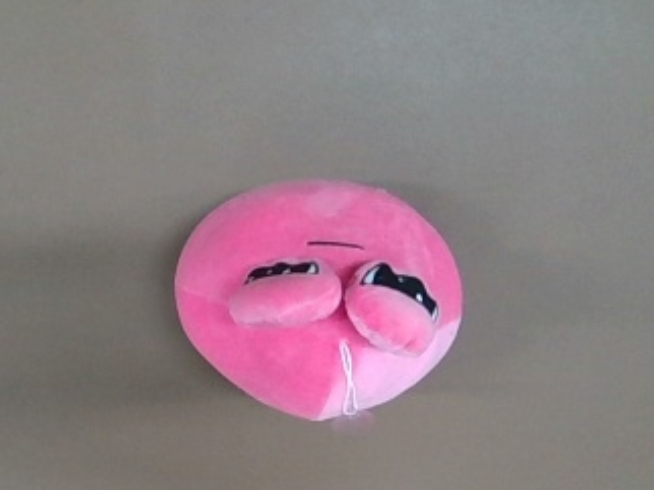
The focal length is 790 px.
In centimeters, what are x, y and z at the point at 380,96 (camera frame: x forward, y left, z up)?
(57.8, -3.7, 10.4)

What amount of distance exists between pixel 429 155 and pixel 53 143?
276mm

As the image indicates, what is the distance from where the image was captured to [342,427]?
617 mm

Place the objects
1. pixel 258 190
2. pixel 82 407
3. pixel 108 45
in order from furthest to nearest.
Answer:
pixel 82 407 > pixel 108 45 > pixel 258 190

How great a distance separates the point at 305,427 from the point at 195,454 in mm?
92

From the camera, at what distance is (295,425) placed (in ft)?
2.02

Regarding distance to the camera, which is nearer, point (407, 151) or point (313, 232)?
point (313, 232)

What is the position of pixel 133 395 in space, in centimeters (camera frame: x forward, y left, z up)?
(61.0, 15.5, -12.0)

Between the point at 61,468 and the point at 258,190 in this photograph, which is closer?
the point at 258,190

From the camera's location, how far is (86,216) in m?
0.59

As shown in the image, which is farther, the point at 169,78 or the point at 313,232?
the point at 169,78

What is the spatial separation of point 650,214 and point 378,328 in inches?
10.88

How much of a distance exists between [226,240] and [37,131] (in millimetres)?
192

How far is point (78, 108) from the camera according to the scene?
22.63 inches

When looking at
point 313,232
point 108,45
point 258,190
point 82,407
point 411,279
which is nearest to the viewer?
point 411,279

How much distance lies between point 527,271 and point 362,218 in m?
0.17

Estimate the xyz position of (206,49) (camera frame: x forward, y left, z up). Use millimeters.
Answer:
(571, 87, 137)

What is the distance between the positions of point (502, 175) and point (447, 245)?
0.06 meters

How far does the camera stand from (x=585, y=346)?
609mm

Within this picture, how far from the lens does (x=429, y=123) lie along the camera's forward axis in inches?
22.90

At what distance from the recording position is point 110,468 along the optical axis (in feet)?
2.03

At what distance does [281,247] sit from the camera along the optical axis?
0.47 m

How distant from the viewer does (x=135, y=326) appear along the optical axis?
0.60 m
